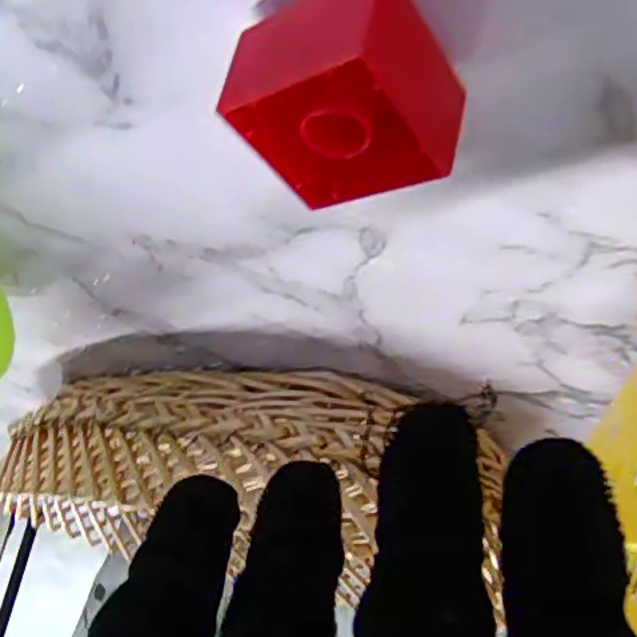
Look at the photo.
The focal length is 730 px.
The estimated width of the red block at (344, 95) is 3.6 cm.
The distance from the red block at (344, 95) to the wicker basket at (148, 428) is 18.6 cm.
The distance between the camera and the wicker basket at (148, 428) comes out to 29.1 cm.
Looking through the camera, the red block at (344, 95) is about 12.5 cm away.
